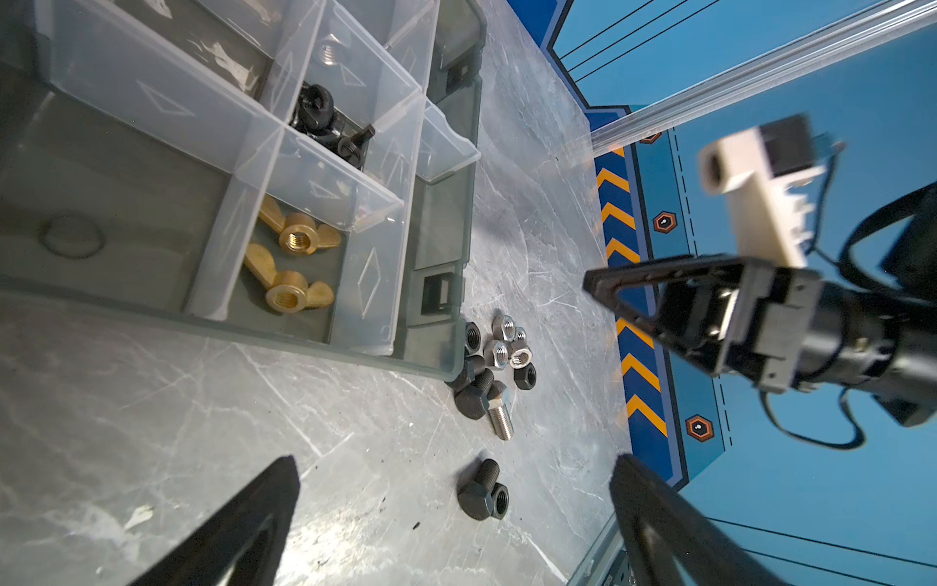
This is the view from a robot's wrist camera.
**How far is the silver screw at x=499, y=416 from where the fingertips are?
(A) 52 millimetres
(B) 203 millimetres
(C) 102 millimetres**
(B) 203 millimetres

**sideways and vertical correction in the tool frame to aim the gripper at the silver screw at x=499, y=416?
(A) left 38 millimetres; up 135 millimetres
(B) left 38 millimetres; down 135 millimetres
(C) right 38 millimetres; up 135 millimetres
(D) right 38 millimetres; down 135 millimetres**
(D) right 38 millimetres; down 135 millimetres

